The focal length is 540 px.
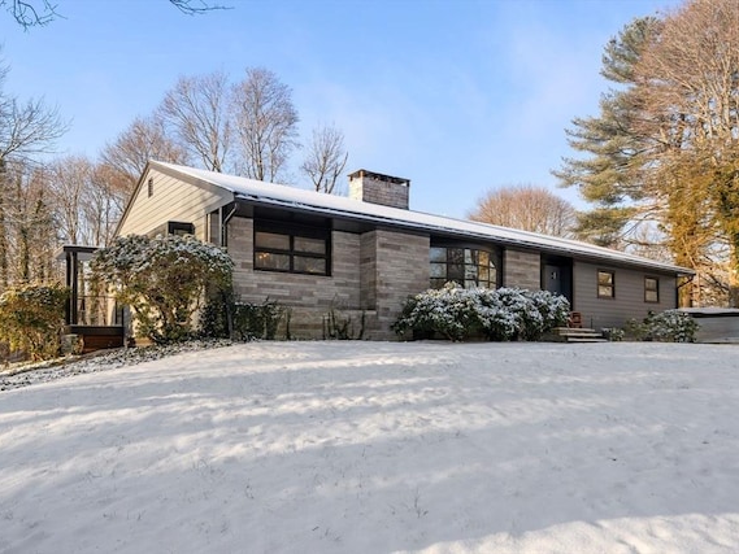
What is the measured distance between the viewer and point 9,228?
2277cm

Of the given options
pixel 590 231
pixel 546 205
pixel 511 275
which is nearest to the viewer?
pixel 511 275

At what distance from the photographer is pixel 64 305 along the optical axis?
11.9 meters

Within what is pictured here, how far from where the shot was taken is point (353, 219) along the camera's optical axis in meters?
11.7

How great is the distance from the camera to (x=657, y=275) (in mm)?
19175

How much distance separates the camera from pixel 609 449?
4245 millimetres

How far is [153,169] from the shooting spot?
14615 mm

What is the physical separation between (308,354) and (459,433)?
3.94 metres

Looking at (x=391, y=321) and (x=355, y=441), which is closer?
(x=355, y=441)

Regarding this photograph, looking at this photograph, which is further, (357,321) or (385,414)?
(357,321)

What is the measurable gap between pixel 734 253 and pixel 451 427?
19441 mm

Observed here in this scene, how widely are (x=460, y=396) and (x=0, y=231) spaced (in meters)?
23.1

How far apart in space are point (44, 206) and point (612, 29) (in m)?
28.6

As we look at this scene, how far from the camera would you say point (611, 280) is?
689 inches

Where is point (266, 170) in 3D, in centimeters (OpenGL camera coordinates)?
(-535, 556, -2861)

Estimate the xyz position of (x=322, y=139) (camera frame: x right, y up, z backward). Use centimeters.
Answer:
(-255, 752, -2983)

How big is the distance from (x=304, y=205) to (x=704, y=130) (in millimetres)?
19795

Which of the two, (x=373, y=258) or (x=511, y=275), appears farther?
(x=511, y=275)

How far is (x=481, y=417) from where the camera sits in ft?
16.4

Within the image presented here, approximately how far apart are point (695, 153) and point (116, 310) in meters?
20.8

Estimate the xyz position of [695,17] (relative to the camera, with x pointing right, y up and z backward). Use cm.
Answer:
(1271, 1013, -2082)

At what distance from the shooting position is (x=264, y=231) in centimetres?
1170

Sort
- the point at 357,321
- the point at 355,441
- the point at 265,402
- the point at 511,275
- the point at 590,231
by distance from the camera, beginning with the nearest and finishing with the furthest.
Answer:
the point at 355,441 → the point at 265,402 → the point at 357,321 → the point at 511,275 → the point at 590,231
